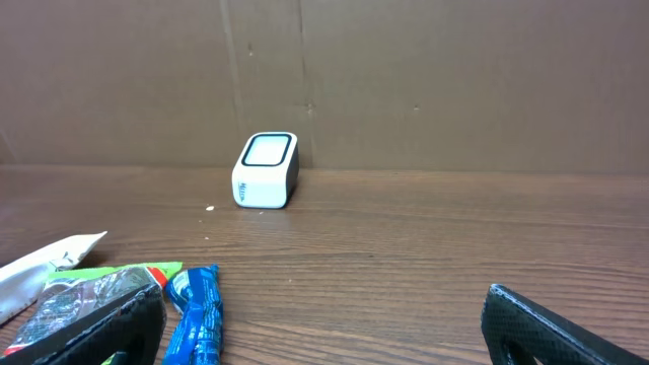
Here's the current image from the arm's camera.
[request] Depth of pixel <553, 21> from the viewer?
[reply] 47.6 cm, roughly.
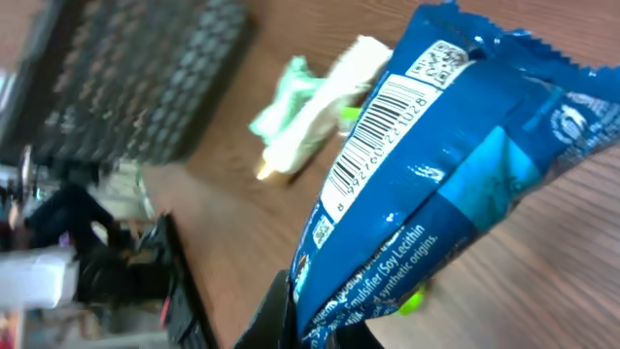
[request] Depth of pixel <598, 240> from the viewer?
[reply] 21.7 cm, roughly.
